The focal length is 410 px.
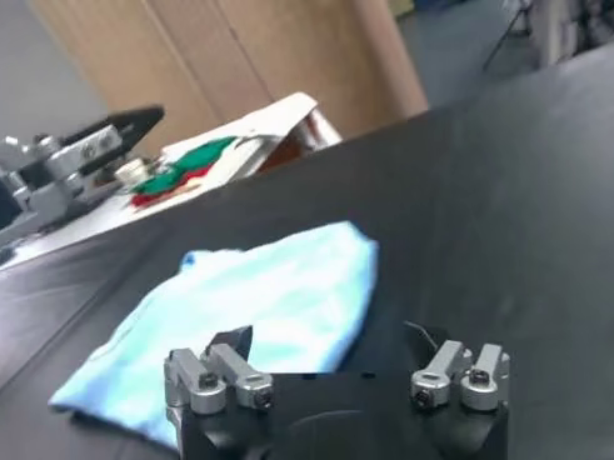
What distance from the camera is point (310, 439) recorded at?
5.43 inches

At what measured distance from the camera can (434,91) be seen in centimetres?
343.7

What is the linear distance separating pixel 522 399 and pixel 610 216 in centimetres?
16.4

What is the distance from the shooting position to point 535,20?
201.2cm

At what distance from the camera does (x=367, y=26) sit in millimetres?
1380

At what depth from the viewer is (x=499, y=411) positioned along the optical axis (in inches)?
5.87

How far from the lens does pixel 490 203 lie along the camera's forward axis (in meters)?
0.37

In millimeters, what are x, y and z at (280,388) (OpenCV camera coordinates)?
(-11, 64, 164)

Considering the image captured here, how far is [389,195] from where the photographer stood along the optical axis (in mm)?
475

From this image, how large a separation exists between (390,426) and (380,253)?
255mm

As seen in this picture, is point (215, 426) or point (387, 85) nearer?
point (215, 426)

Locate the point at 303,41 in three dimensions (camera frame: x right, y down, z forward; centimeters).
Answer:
(-1.6, -81.2, 178.4)

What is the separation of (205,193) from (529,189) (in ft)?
2.15

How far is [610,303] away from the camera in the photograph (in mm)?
235

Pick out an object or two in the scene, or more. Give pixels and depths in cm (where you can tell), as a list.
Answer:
- black table (559, 213): 31.9 cm
- white table (271, 126)
- light-blue T-shirt (244, 313)

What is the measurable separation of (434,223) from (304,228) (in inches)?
6.64

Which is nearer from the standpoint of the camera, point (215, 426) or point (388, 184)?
point (215, 426)

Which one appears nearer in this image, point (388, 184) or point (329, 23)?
point (388, 184)
